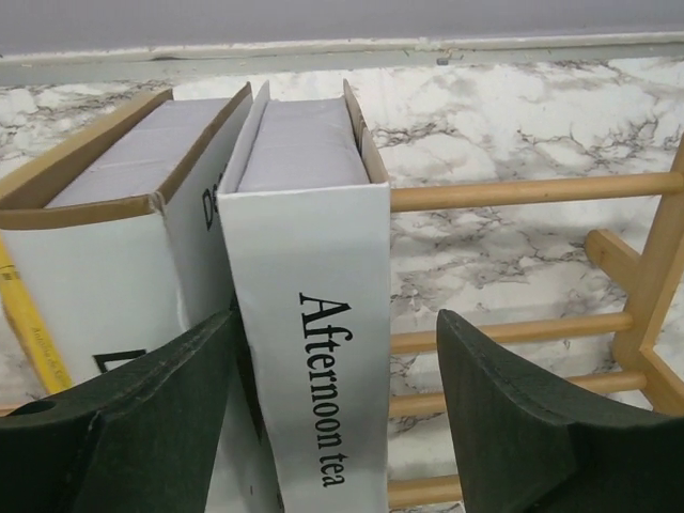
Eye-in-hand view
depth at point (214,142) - 16.2 centimeters
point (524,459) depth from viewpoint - 7.2 centimeters
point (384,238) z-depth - 12.0 centimeters
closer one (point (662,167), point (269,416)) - Point (269,416)
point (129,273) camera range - 11.6 centimeters
